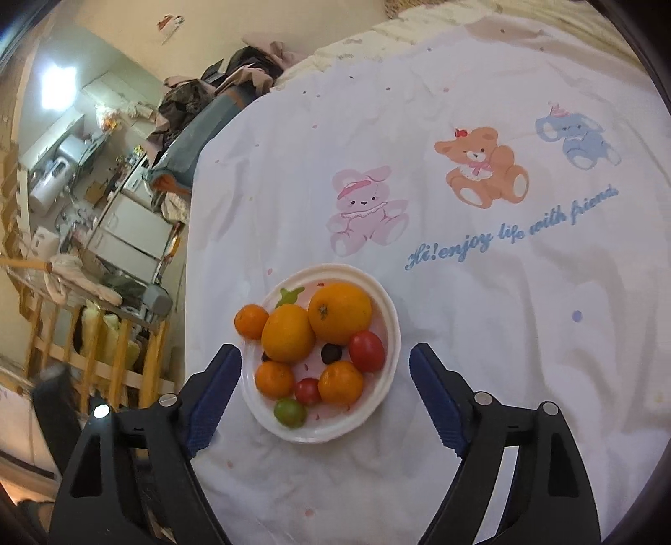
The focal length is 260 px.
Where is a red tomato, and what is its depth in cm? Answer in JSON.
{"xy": [367, 351], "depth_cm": 21.7}
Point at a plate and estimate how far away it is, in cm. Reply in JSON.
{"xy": [327, 422], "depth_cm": 22.0}
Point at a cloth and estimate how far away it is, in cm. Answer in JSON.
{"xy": [532, 273], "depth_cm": 17.4}
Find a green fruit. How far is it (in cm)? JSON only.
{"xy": [292, 415], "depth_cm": 22.5}
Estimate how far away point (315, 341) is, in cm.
28.6
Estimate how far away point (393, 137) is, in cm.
34.7
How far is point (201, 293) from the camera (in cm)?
40.5
